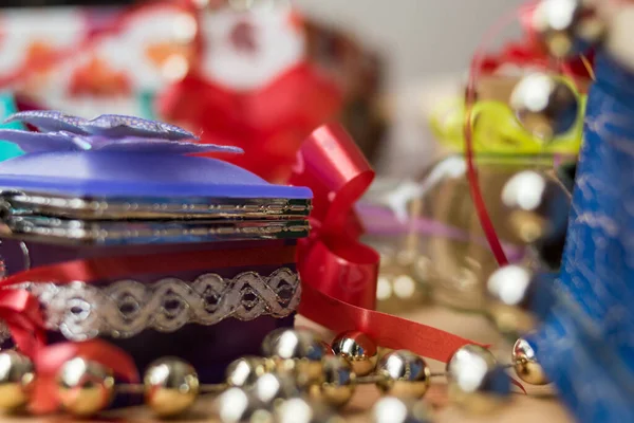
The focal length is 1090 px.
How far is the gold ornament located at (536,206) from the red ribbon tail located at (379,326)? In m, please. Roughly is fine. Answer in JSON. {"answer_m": 0.05}
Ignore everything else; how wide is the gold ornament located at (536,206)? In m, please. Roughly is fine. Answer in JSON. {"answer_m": 0.02}
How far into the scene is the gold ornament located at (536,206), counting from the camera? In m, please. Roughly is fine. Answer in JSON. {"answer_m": 0.27}
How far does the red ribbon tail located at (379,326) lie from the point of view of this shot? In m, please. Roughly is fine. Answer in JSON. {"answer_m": 0.29}
